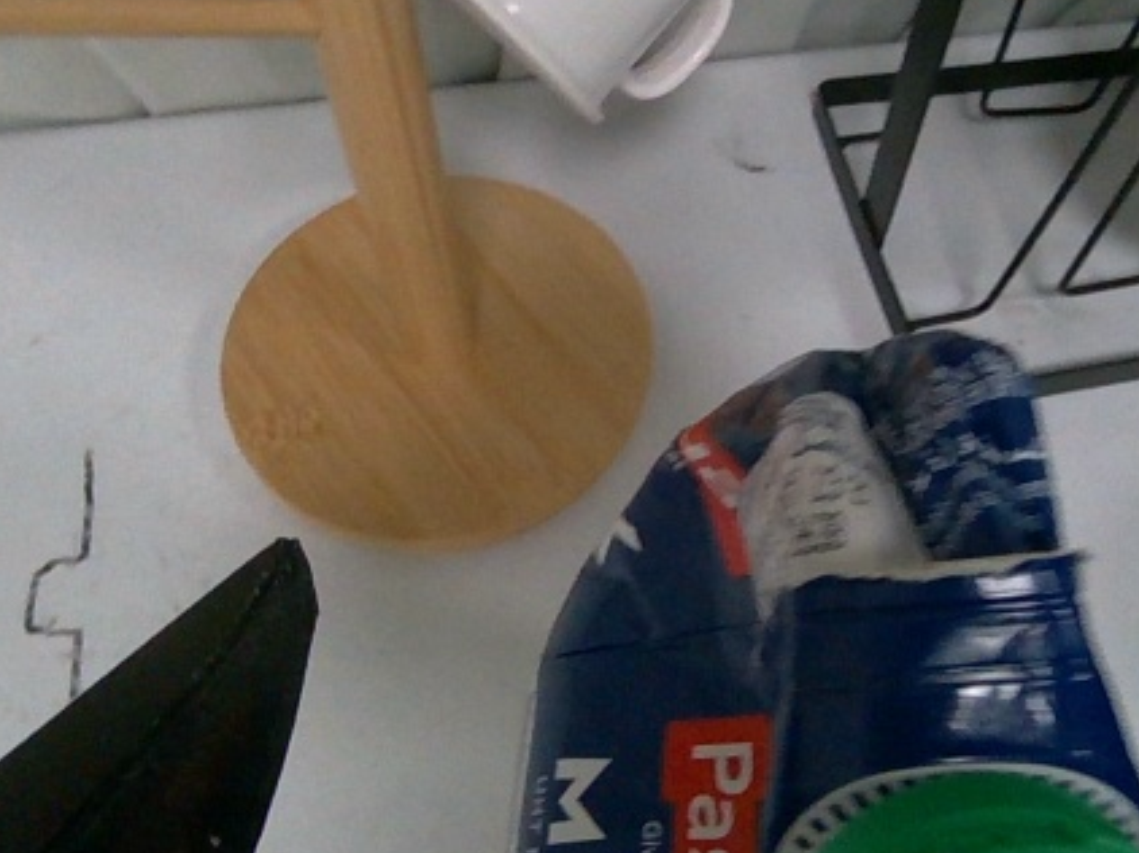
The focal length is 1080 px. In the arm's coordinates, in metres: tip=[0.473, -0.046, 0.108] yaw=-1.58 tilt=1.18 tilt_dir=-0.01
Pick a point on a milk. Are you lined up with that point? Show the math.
Milk: at (851, 662)
Going straight down, the gripper lands at: (727, 553)
Offset right in the image ~ 0.006 m
Offset up in the image ~ -0.018 m
Image right, in the arm's axes = (cos(yaw), sin(yaw)) = (cos(-1.58), sin(-1.58)) = (-0.009, -1.000)
Image up, in the arm's axes = (-sin(yaw), cos(yaw)) = (1.000, -0.009)
Move = offset right * image right + offset up * image up = 0.006 * (-0.009, -1.000) + (-0.018) * (1.000, -0.009) = (-0.018, -0.006) m
Goal = tip + move = (0.473, -0.046) + (-0.018, -0.006) = (0.455, -0.052) m
Length of the move = sqrt((-0.018)**2 + (-0.006)**2) = 0.019 m
Lined up (within 0.02 m)? 0.019 < 0.02, so yes
